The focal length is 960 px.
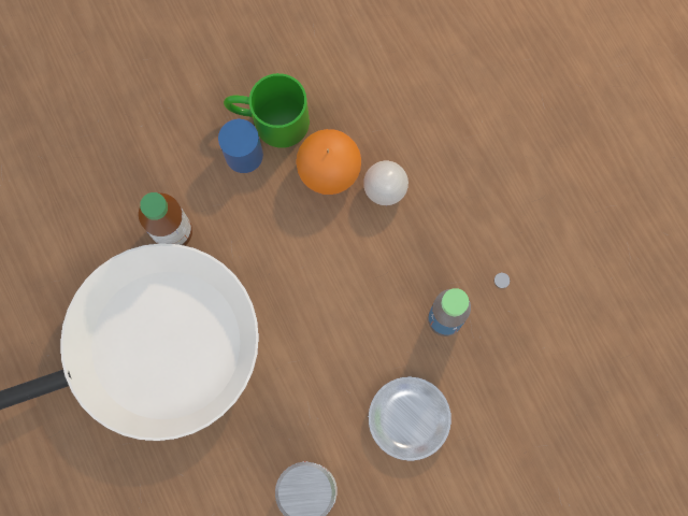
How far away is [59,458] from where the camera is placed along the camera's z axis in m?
1.17

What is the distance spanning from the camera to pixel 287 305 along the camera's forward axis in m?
1.21

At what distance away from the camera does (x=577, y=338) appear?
120.0cm

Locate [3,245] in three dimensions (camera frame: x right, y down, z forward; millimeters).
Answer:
(-438, -16, 1234)

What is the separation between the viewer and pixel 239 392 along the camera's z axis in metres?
1.15

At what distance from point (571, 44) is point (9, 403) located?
2.798ft

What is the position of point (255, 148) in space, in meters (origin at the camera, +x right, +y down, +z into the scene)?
(-0.110, -0.136, 1.193)

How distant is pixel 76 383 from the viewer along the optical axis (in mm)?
1157

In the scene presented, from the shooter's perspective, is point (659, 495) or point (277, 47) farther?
point (277, 47)

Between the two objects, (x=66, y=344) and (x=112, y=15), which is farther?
(x=112, y=15)

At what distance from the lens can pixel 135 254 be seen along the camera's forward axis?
1.19m

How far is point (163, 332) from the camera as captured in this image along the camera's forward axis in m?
1.20

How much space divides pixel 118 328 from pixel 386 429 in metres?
0.36

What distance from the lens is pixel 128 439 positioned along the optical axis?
46.39 inches

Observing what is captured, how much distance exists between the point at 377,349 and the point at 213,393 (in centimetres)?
21.1

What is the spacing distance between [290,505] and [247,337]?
229mm

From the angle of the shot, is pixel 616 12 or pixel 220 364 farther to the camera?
pixel 616 12
